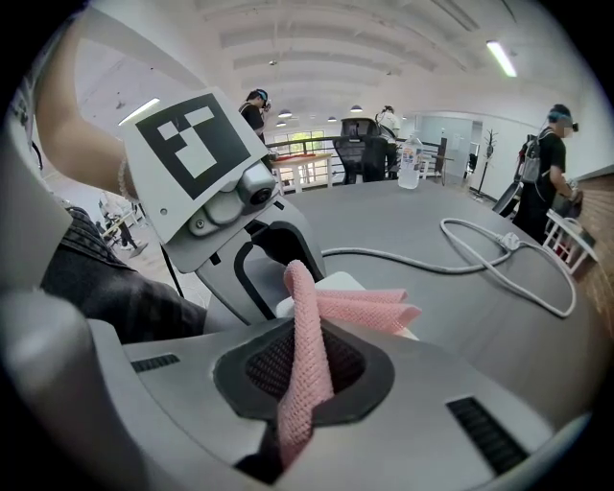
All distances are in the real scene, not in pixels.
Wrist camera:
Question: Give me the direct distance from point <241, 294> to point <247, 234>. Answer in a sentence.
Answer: Point <247, 234> lies at a distance from point <241, 294> of about 1.9 inches.

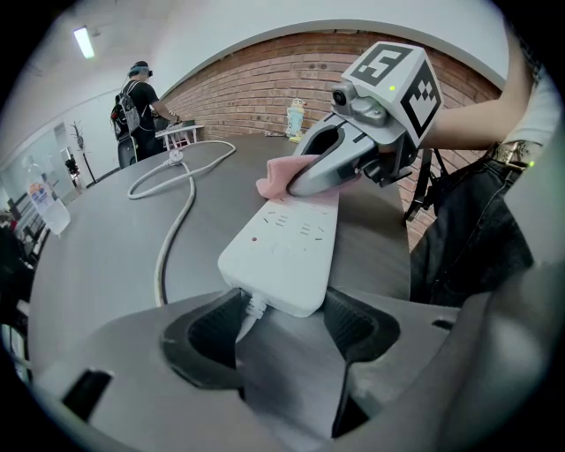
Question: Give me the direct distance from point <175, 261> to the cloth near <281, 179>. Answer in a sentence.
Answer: The cloth near <281, 179> lies at a distance from point <175, 261> of about 5.7 inches.

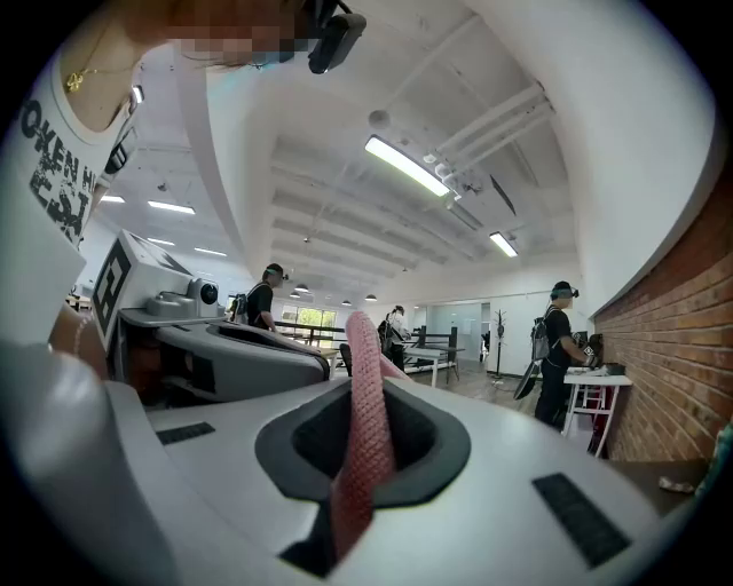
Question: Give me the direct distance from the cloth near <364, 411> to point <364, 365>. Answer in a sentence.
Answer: Point <364, 365> lies at a distance from the cloth near <364, 411> of about 1.0 inches.

